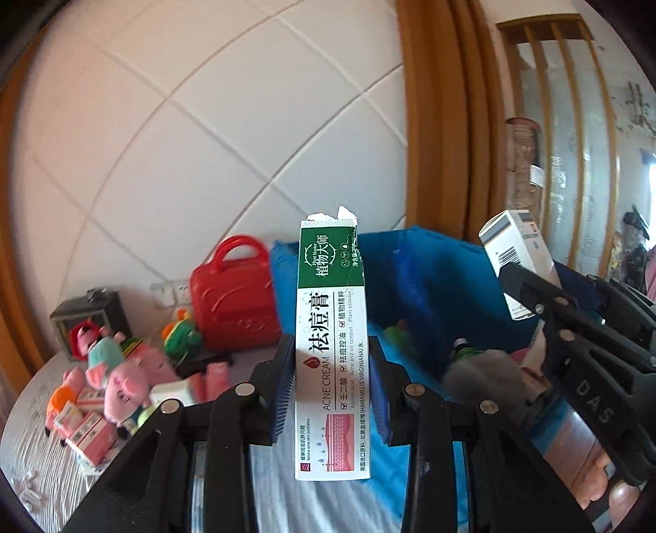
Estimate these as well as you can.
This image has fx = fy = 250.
From the lens, the spot at pixel (322, 86) is about 61.0 centimeters away.
The offset in depth of the spot at pixel (351, 211) relative to the spot at pixel (432, 288) is 21.9 centimeters.
The picture puts the spot at pixel (292, 118) at a depth of 62.1 centimeters.
